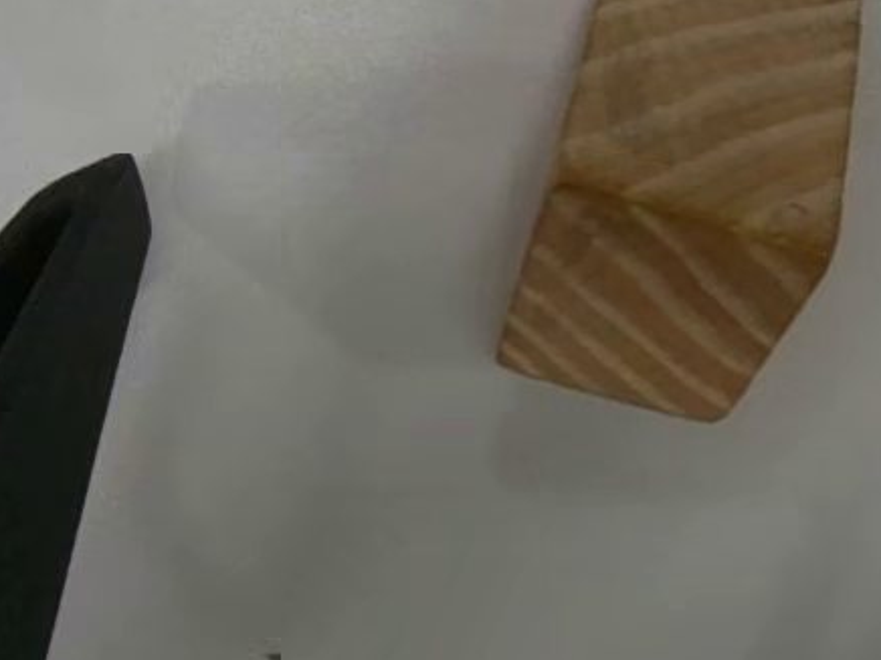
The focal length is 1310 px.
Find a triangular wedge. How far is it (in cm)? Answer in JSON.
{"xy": [690, 164], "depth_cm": 10.9}
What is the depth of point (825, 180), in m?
0.111
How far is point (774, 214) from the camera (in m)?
0.108
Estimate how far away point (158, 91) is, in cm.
13.0
